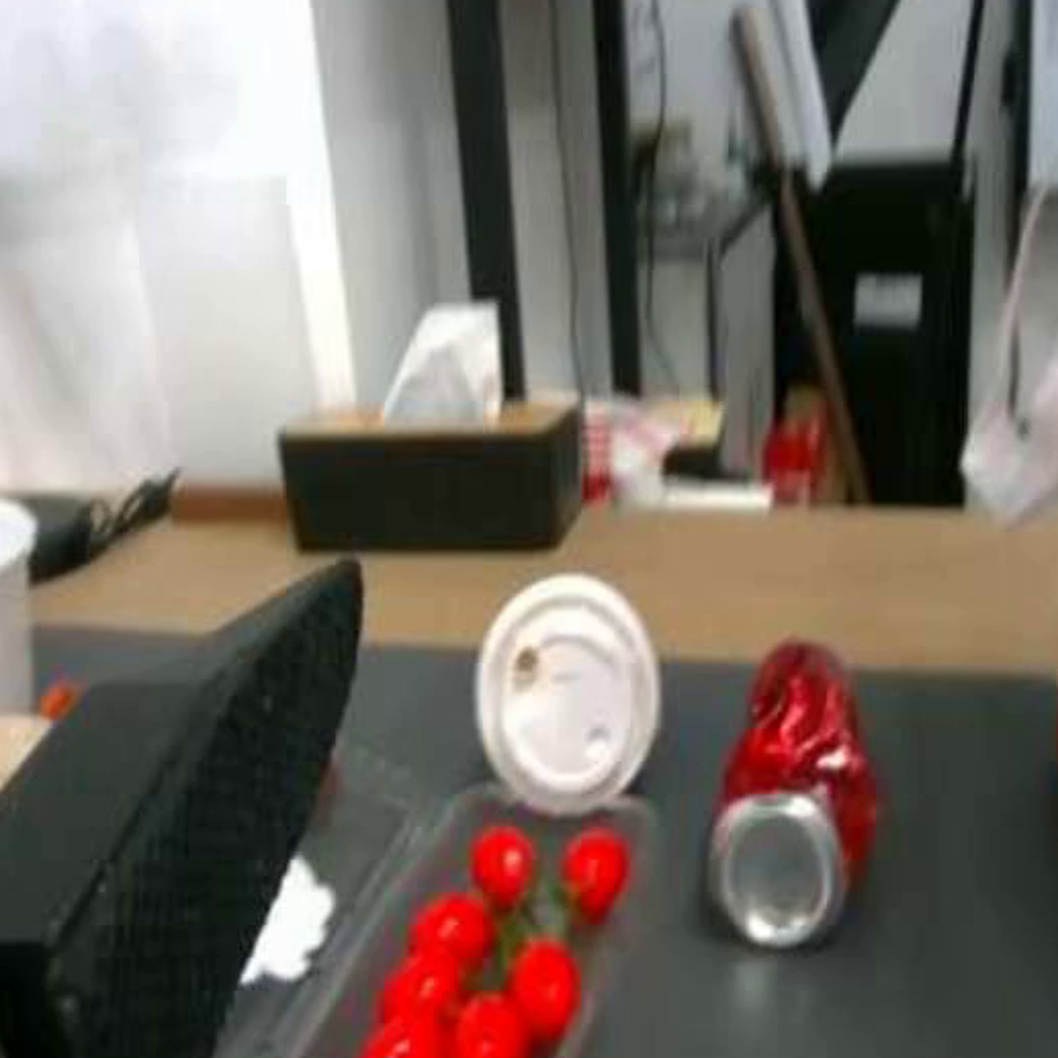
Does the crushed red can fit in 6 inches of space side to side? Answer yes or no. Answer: yes
